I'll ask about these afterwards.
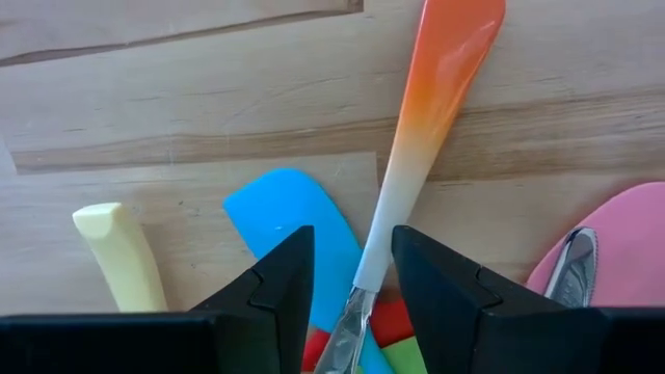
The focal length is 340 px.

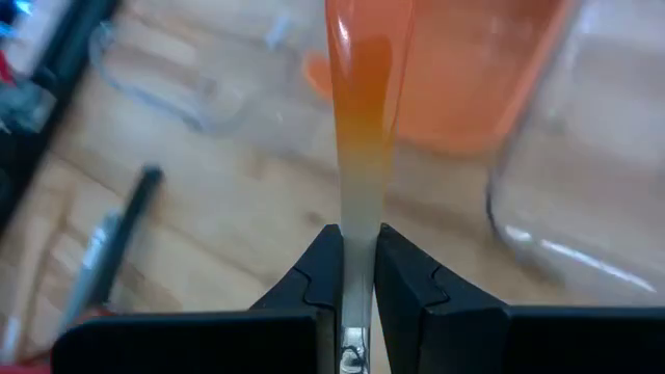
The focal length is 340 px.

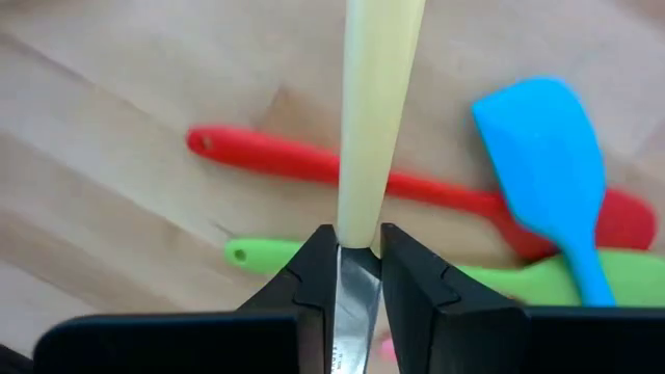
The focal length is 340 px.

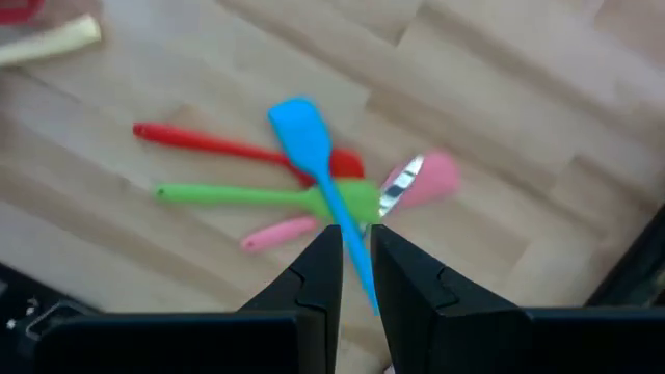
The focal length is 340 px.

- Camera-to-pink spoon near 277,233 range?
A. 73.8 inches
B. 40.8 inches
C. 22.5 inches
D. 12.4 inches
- D
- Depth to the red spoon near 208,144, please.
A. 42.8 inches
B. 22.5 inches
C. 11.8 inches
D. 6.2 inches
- C
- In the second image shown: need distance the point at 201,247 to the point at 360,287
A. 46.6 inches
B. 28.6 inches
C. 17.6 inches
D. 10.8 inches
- D
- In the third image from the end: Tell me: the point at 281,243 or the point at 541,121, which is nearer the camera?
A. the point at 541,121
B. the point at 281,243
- A
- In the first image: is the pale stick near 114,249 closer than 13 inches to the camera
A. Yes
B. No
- A
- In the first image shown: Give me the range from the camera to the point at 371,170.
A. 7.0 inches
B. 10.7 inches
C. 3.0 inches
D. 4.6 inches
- D
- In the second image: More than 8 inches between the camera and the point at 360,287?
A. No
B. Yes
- A
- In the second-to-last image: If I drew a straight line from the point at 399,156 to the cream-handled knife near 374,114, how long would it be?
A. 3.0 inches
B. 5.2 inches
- A
